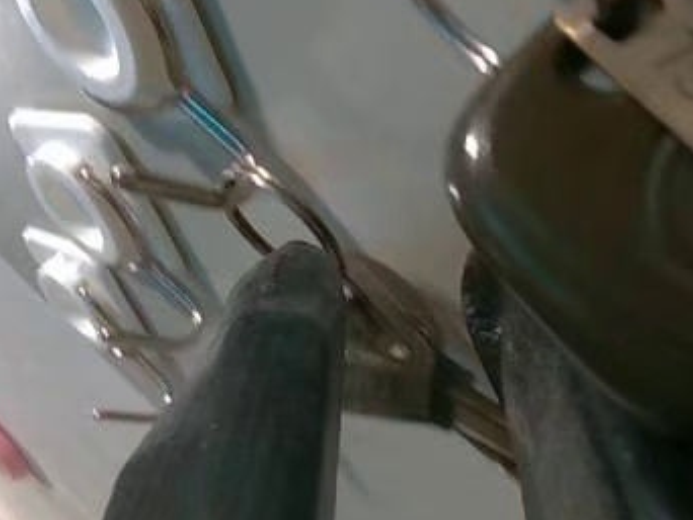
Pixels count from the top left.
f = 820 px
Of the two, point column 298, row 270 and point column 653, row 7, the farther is point column 298, row 270.
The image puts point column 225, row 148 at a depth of 13.0 centimeters.
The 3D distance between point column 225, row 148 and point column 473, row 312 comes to 5.1 centimeters.
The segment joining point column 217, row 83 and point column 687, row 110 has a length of 7.4 centimeters.
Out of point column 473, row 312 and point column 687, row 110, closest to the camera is point column 687, row 110.
